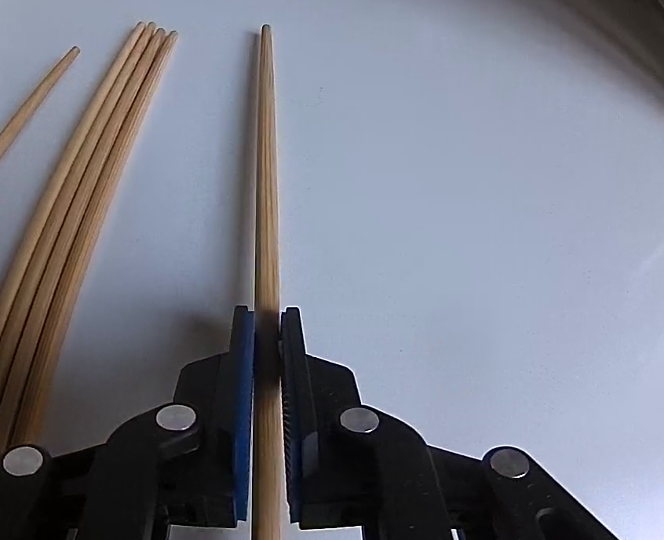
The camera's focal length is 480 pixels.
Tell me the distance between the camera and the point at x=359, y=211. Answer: 0.162 m
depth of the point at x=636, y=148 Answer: 0.189 m
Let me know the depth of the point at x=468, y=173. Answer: 0.173 m
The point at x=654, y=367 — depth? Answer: 0.140 m
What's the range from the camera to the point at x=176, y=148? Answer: 0.170 m
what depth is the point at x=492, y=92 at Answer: 0.197 m
